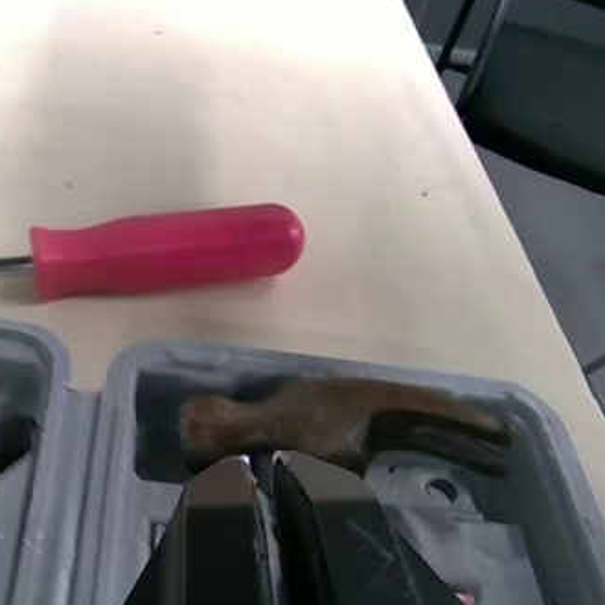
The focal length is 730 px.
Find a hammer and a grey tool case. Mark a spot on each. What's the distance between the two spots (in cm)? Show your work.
Hammer: pixel (335, 420), depth ≈ 16.4 cm
Grey tool case: pixel (57, 539), depth ≈ 14.6 cm
Difference in the image plane ≈ 6.4 cm
Depth difference = 16.4 - 14.6 = 1.8 cm
Total distance = sqrt(difference in the image plane^2 + depth difference^2) = sqrt(6.4^2 + 1.8^2) = 6.6 cm
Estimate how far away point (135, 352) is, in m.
0.181
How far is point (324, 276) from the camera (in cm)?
24.6
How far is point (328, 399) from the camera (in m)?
0.168
